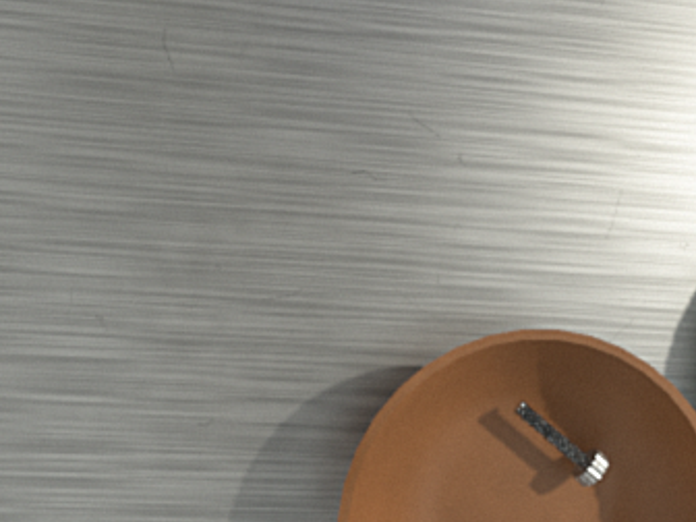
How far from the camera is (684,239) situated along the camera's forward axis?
249 mm

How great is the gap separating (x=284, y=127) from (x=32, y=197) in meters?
0.081

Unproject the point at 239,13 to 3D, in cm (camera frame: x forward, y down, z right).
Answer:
(24.9, -8.0, -3.5)

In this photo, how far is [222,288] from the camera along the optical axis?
0.242m

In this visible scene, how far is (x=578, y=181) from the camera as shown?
24.9 centimetres

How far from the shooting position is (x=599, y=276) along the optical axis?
9.71 inches

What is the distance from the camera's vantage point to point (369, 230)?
245 mm

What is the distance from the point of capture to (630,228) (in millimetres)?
248

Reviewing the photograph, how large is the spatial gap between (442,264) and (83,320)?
114 mm

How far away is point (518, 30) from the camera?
9.93 inches

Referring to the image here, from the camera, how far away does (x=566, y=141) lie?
25.0cm

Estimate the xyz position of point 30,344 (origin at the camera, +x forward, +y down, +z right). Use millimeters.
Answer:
(238, 26, -97)

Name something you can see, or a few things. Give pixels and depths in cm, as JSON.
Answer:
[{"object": "bolt", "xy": [581, 458], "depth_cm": 22.7}, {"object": "bowl", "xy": [512, 508], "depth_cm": 23.6}]
